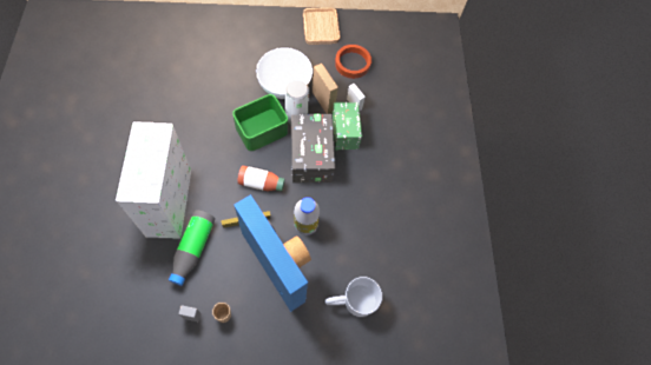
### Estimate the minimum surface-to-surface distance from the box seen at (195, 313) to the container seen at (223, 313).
1.2 in

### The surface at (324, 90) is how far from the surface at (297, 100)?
3.7 in

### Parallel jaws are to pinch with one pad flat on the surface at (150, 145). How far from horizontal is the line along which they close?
90 degrees

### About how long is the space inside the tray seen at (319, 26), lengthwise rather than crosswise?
4.2 in

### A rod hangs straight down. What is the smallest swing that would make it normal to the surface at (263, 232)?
0 degrees

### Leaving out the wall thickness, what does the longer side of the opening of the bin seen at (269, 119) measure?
4.1 in

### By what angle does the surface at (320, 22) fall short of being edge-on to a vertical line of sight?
90 degrees

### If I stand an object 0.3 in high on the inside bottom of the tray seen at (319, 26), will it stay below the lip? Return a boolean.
True

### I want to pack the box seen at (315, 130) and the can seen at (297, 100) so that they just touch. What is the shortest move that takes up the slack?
0.4 in

